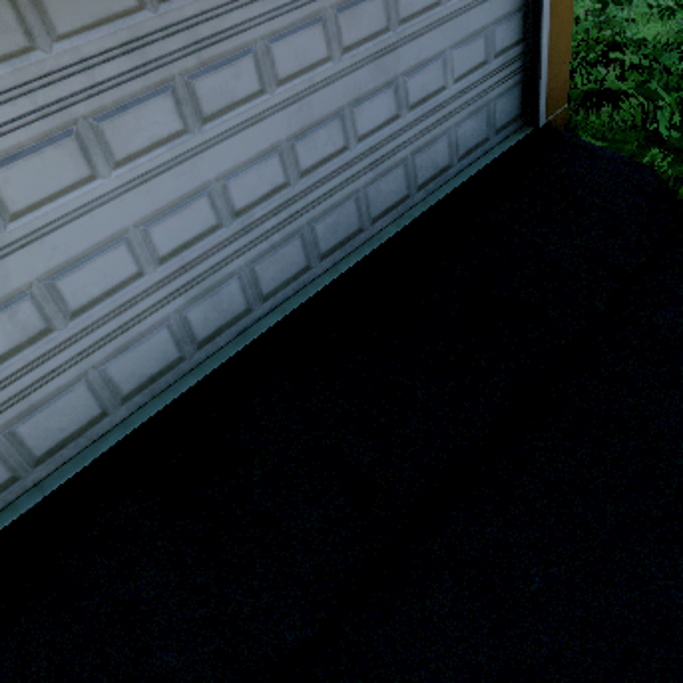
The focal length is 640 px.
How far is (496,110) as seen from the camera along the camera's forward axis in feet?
16.2

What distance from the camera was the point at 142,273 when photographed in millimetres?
3461

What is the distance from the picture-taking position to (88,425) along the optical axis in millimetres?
3741

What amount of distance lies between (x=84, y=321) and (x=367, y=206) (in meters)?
1.99

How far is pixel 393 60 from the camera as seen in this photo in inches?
153

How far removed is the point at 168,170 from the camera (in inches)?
128

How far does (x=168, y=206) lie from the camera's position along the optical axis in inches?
132

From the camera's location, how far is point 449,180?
194 inches

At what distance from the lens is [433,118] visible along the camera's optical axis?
4.43 m

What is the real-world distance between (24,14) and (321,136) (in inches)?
69.3

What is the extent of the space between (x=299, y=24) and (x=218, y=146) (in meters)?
0.81

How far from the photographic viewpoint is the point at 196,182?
133 inches

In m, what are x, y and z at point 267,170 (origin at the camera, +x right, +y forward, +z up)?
(-0.43, 3.66, 1.02)

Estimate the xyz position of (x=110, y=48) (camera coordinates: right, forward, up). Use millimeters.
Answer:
(-1020, 2736, 1309)

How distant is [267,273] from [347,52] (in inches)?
57.4

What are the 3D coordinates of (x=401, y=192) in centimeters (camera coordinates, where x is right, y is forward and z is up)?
(45, 460, 113)
